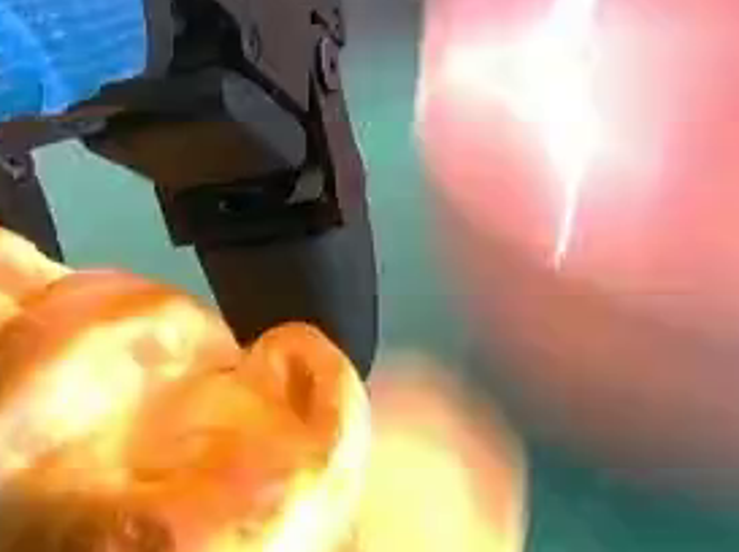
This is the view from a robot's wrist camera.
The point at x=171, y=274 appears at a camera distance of 38.6 cm.
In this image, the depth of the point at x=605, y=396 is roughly 26.8 cm.
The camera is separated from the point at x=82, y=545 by 10.2 cm.
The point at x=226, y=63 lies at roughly 11.6 cm from the camera.
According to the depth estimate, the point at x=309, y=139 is 13.3 cm from the camera.
